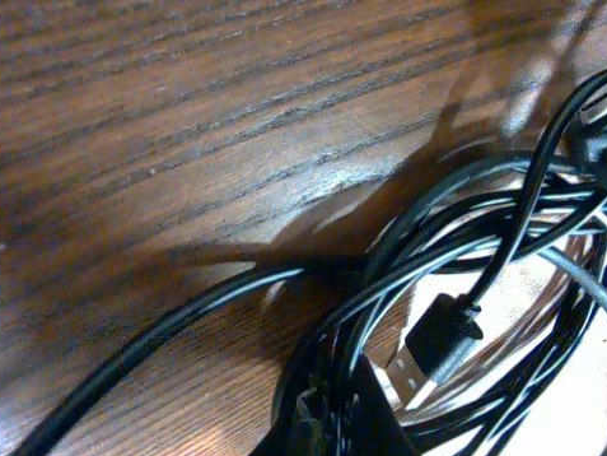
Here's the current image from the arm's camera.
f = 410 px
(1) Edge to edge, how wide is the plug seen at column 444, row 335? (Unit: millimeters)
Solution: 13 millimeters
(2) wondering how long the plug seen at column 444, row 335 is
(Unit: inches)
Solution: 1.2 inches
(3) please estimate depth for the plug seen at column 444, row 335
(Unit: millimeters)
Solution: 94 millimeters
